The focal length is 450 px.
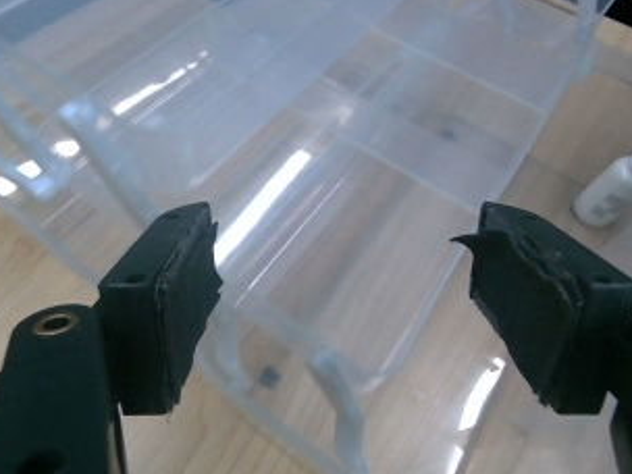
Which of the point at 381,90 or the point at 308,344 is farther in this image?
the point at 381,90

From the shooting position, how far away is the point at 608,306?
7.1cm

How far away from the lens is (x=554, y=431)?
27.3 cm

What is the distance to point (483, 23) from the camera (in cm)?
48.4

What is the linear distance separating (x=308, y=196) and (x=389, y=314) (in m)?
0.108

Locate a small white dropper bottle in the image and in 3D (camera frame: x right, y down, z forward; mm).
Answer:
(622, 181), at (214, -38, 315)

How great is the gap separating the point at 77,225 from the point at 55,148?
0.075 metres

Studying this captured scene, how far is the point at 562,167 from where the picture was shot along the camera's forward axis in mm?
386

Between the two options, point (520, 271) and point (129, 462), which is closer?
point (520, 271)

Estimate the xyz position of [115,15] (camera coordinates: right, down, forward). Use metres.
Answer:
(-0.192, -0.212, 0.427)

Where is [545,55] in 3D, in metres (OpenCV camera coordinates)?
(0.237, -0.188, 0.466)

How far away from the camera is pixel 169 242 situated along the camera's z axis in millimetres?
87

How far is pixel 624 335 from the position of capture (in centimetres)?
7.2

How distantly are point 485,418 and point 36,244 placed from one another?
314 millimetres

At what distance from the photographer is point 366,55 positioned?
1.438 feet

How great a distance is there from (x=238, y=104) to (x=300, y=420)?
257mm

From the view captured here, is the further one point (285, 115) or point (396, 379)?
point (285, 115)

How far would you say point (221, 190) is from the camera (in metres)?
0.340
